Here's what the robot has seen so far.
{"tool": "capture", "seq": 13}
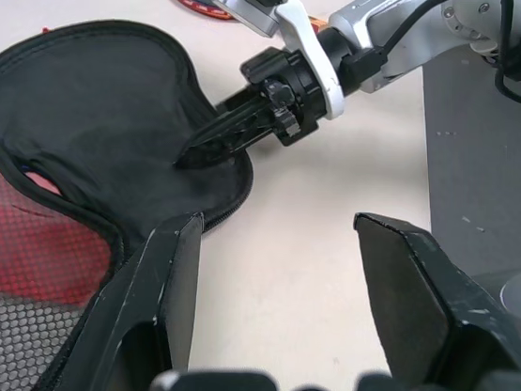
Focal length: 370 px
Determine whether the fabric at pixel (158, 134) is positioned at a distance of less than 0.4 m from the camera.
yep

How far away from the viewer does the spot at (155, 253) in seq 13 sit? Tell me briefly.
Looks like 0.072 m.

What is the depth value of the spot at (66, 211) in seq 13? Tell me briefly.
It's roughly 0.226 m from the lens.

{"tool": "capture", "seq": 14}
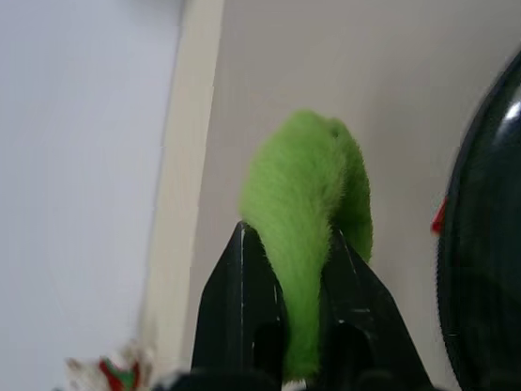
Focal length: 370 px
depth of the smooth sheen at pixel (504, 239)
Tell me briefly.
Depth: 0.124 m.

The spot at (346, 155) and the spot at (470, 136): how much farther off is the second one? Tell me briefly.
Roughly 0.050 m.

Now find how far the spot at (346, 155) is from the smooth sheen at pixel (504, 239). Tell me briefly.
Roughly 0.074 m in a straight line.

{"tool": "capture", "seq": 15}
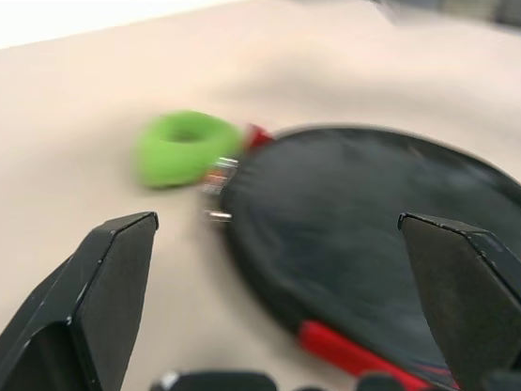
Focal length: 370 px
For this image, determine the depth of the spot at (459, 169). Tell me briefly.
It's about 0.245 m away.

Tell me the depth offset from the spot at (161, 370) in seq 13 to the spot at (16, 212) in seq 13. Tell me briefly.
Looks like 0.160 m.

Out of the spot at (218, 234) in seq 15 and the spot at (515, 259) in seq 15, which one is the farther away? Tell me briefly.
The more distant is the spot at (218, 234) in seq 15.

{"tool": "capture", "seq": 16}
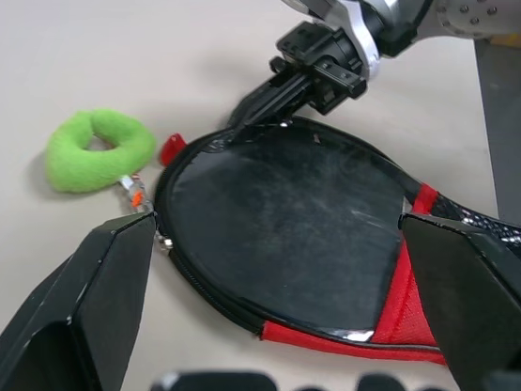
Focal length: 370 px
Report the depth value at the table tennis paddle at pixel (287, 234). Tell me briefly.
Its depth is about 0.223 m.

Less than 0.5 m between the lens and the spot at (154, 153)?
yep

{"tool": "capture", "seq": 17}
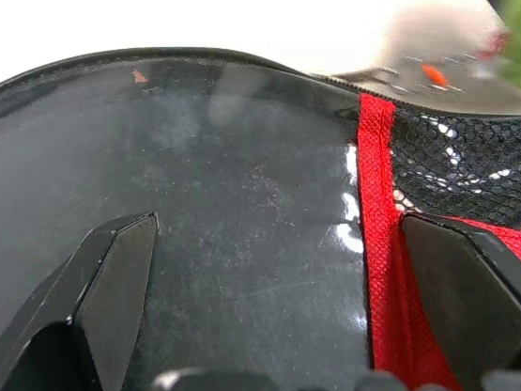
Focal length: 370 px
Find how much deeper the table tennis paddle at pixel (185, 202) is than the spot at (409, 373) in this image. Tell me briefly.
Approximately 0.022 m.

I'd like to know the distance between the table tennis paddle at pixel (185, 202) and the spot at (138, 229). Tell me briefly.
Roughly 0.023 m.

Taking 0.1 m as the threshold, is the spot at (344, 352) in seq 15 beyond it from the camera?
yep

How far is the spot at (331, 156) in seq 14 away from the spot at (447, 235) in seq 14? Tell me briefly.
My estimate is 0.083 m.

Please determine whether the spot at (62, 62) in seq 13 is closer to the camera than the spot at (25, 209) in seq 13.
nope

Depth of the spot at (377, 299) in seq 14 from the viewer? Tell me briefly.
0.065 m.

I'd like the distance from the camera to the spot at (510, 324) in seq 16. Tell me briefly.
I'd say 0.064 m.

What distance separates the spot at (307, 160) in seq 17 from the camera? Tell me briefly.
Roughly 0.119 m.

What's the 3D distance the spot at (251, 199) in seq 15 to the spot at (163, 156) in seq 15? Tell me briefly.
The distance is about 0.057 m.

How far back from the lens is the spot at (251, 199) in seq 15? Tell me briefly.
0.198 m or so.

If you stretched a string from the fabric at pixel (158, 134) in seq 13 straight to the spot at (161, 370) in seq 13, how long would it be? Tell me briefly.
That's roughly 0.247 m.

